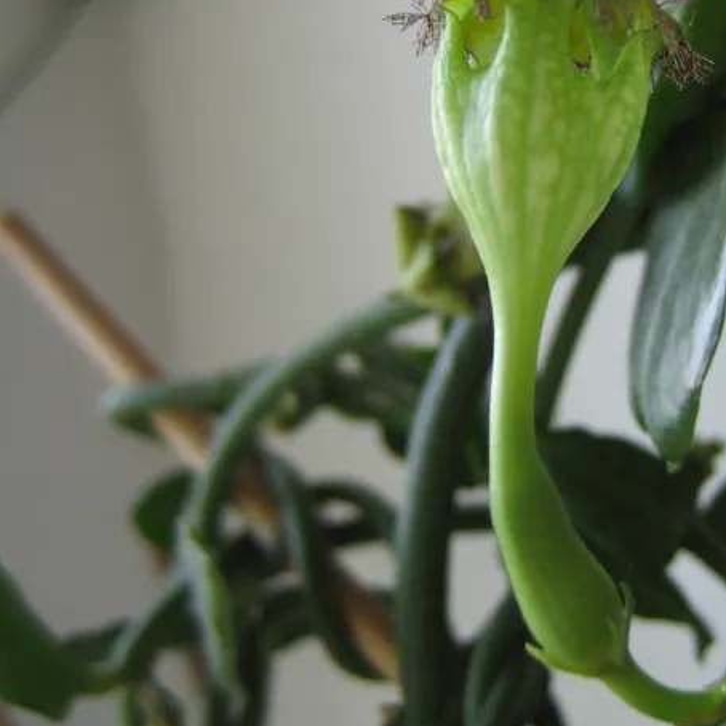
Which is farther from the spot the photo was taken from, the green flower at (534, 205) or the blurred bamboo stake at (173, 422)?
the blurred bamboo stake

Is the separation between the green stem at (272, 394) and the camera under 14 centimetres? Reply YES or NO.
NO

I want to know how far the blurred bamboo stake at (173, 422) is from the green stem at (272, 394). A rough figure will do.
3 centimetres

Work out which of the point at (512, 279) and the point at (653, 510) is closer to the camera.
the point at (512, 279)

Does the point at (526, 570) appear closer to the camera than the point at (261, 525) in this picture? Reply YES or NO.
YES

